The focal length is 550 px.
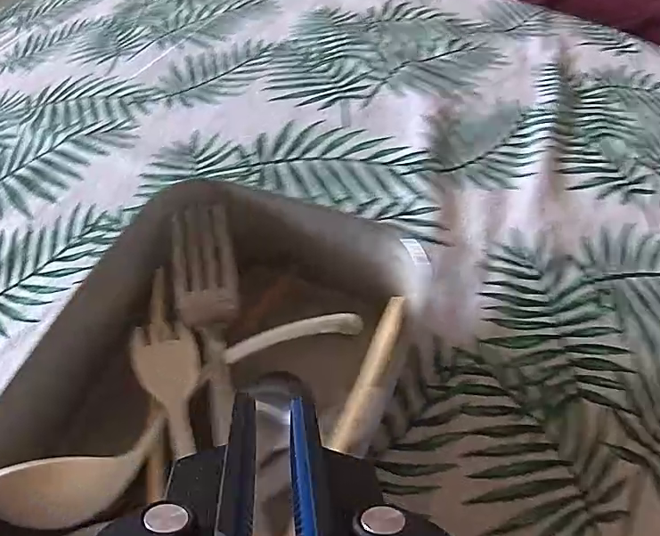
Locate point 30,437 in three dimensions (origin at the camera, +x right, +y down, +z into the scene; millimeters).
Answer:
(-113, 65, 180)

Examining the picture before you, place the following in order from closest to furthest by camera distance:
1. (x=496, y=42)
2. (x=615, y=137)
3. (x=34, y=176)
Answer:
1. (x=34, y=176)
2. (x=615, y=137)
3. (x=496, y=42)

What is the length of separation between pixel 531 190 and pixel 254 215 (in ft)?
0.55

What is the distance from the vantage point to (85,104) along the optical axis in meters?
0.37

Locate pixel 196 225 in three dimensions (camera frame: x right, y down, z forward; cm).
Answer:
(-5.9, -1.9, 23.7)

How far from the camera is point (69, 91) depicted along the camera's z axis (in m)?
0.38

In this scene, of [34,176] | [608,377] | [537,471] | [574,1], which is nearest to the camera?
[537,471]

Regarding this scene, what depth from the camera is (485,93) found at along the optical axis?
36.7 centimetres

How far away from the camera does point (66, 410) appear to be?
0.20 meters

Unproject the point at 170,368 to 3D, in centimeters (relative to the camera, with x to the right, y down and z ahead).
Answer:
(-6.0, 3.8, 19.8)

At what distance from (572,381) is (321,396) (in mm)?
114

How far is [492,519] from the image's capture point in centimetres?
19.1

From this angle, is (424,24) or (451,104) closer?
(451,104)

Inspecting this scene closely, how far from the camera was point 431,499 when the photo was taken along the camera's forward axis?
0.646 ft

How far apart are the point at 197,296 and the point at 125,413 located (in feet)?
0.20

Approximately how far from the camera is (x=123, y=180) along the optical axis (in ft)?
1.02

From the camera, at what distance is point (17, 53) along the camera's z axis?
1.436ft

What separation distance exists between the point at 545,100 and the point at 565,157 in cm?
6.3

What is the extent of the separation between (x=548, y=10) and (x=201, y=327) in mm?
460

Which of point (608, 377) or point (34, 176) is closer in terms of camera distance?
point (608, 377)

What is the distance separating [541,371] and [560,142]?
0.17 m

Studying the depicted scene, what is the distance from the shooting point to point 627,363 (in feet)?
0.77

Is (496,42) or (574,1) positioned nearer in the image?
(496,42)
